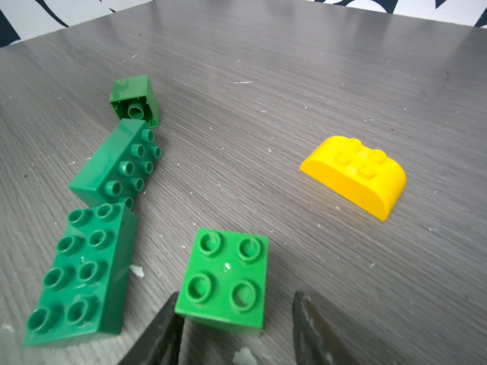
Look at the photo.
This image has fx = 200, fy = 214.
Prompt: Give the horizontal offset in the image from the fingertips to the small green studded plastic brick near <78, 313>.
A) 0.073 m to the right B) 0.073 m to the left
Response: B) 0.073 m to the left

Prompt: Estimate the camera's range to the small green studded plastic brick near <78, 313>.
A) 0.195 m B) 0.091 m C) 0.042 m D) 0.020 m
Response: B) 0.091 m

